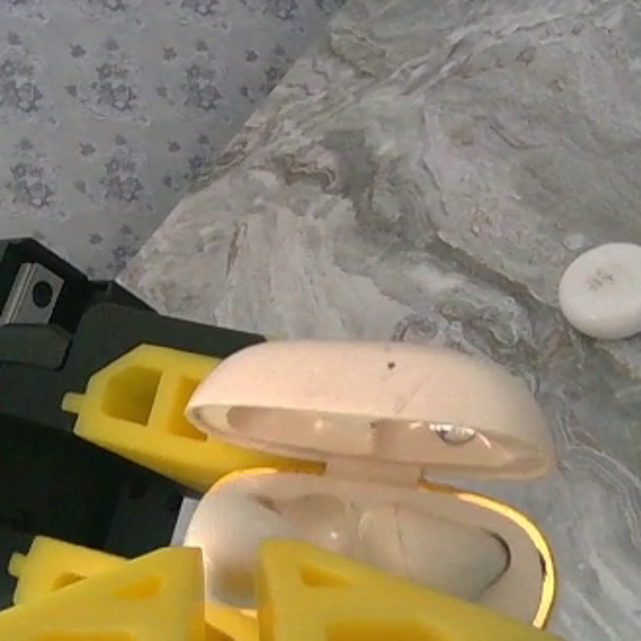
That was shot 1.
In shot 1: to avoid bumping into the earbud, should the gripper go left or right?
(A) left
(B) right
(A)
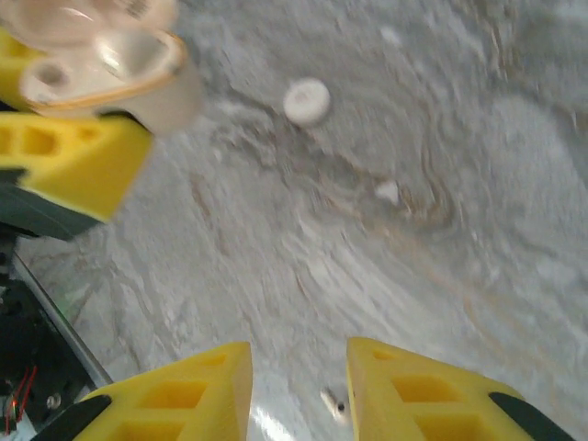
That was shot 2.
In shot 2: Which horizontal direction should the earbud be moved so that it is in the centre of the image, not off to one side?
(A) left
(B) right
(B)
